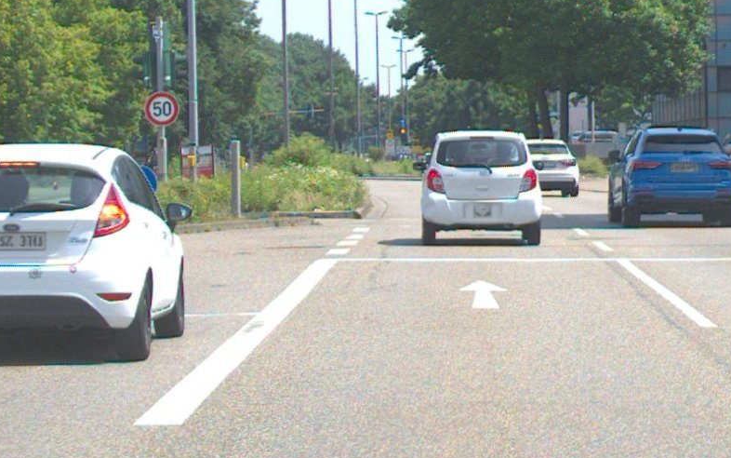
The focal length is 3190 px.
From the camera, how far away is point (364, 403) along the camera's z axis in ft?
58.1

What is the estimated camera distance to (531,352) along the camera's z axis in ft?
70.7

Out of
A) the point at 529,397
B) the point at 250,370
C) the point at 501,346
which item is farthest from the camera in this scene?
the point at 501,346

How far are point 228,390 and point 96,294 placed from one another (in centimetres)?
265

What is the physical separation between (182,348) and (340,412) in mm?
5326

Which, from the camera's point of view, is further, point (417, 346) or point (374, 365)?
point (417, 346)

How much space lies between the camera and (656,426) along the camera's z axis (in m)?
16.2

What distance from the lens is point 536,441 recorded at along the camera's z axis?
50.6 ft

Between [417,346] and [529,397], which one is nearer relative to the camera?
[529,397]

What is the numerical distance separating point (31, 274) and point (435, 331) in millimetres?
4057

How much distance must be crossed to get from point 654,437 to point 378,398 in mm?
2568

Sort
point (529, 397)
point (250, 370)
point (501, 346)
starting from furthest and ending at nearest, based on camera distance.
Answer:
point (501, 346), point (250, 370), point (529, 397)

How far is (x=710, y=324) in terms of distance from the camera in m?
24.5

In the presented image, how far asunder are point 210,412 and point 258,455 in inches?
89.7

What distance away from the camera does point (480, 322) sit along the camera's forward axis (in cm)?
2503

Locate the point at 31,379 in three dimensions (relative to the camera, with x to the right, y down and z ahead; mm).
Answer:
(-2021, 904, 19435)

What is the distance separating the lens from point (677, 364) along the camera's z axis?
2048cm

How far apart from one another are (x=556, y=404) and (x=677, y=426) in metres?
1.42

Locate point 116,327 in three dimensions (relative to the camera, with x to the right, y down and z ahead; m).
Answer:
(-1.68, 0.66, 21.64)

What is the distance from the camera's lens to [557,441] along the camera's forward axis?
1542cm

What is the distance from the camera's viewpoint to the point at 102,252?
21050 mm

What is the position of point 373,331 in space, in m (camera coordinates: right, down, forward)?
(0.06, 0.77, 24.04)
